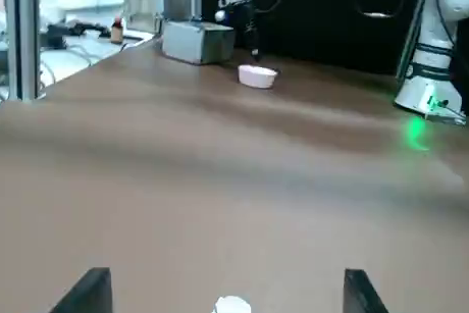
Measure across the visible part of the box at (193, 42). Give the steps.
Physical size ~ 26.5 cm
Edge pixels: (163, 39), (233, 46)
Size in the image = sqrt((233 - 163)**2 + (46 - 39)**2) = 70 px
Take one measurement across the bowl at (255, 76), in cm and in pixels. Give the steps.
Physical size ~ 11.0 cm
Edge pixels: (238, 74), (275, 80)
Size in the image = sqrt((275 - 238)**2 + (80 - 74)**2) = 37 px
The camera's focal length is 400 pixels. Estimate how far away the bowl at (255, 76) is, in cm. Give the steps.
Distance from the camera = focal length * physical size / size in the image = 400 * 11.0 / 37 = 118.9 cm
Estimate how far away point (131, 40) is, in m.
1.605
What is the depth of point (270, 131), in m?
0.830
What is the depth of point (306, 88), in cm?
130.4
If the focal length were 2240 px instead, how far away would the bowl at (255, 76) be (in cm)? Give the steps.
Distance from the camera = focal length * physical size / size in the image = 2240 * 11.0 / 37 = 665.9 cm
